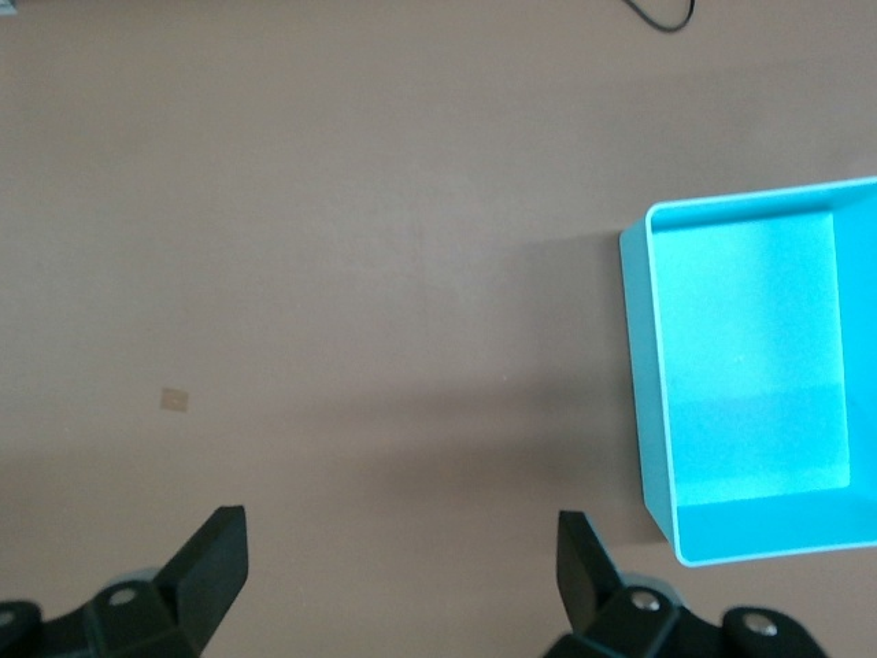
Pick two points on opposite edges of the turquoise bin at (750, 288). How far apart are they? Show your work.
Actual size ≈ 31.7 cm
Edge pixels: (746, 193), (780, 554)
Size in pixels = √((780 − 746)² + (554 − 193)²) = 363 px
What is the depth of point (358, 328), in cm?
55.7
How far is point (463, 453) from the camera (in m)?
0.564
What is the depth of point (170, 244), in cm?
55.4
